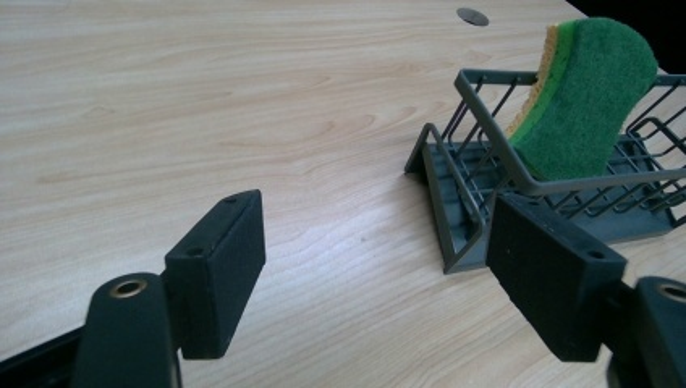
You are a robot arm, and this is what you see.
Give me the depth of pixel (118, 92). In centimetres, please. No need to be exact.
29 cm
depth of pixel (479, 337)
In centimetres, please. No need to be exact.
23 cm
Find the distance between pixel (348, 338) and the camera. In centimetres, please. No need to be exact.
21 cm
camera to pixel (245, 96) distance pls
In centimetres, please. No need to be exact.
31 cm
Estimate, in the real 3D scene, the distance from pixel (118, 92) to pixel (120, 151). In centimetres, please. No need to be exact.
7 cm
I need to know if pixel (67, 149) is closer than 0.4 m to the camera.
yes
